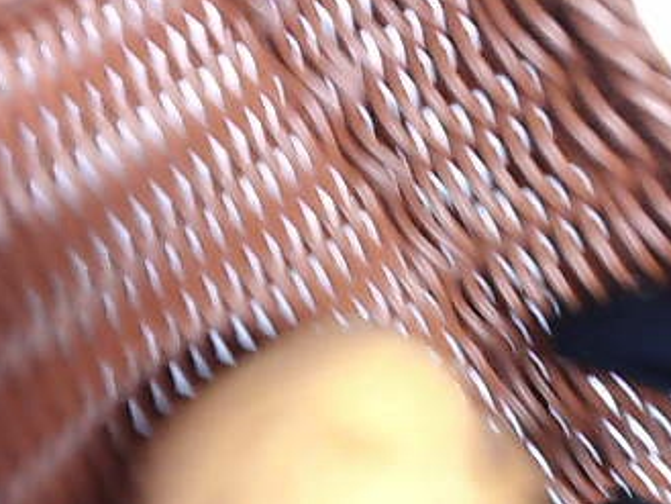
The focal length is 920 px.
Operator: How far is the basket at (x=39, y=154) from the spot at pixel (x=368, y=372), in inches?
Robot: Approx. 2.7 in.
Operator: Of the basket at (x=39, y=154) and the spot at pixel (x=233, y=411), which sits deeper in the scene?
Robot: The basket at (x=39, y=154).
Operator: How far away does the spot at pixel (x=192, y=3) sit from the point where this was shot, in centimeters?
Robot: Approx. 17.1 cm.
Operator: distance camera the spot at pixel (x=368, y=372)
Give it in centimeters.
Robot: Approx. 13.2 cm.
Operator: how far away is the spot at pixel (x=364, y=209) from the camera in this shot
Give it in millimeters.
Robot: Approx. 173 mm.
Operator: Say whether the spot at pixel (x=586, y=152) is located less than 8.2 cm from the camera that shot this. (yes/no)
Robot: No.
